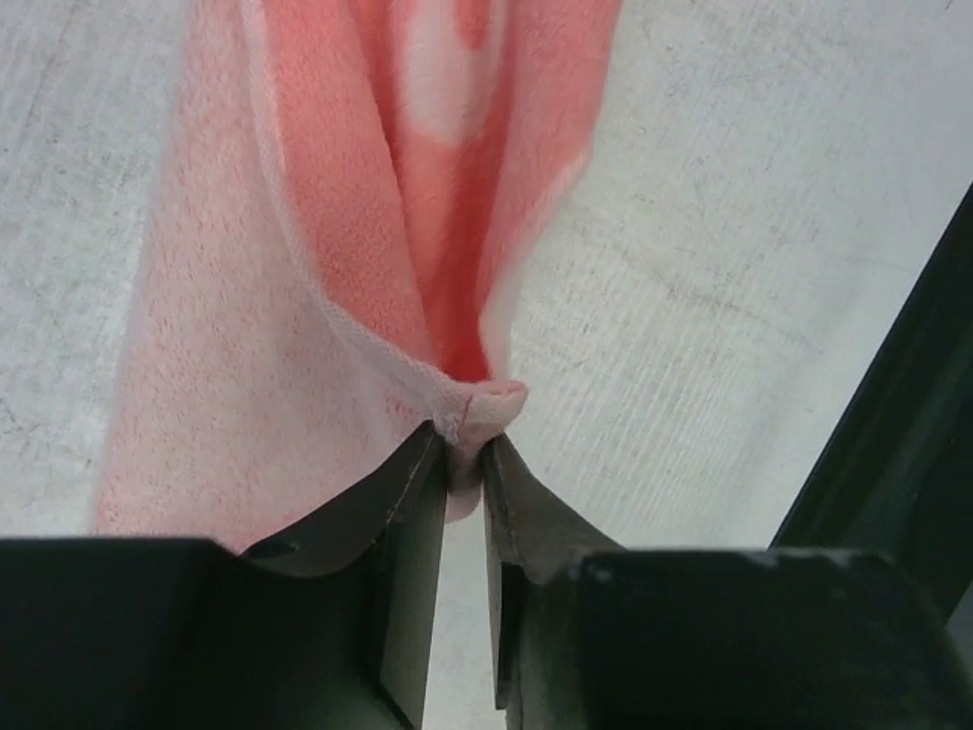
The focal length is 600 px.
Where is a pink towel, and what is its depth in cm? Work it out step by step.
Location: (370, 163)
Edge pixels: (150, 226), (516, 296)
Size in the image = √((516 - 150)² + (296 - 226)²) = 373 px
Actual size ≈ 11.3 cm
Depth = focal length · actual size / size in the image = 600 · 11.3 / 373 = 18.2 cm
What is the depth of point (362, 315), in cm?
17.1
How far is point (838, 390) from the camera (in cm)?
26.0
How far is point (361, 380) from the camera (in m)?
0.182
